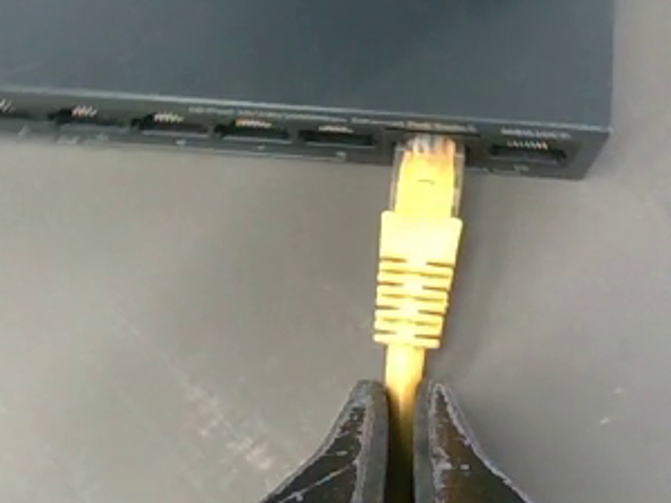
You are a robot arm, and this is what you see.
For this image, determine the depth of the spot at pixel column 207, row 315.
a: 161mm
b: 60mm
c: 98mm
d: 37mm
a
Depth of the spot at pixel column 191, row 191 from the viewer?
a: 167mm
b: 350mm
a
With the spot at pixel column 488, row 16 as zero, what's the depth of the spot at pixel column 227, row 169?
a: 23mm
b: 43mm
a
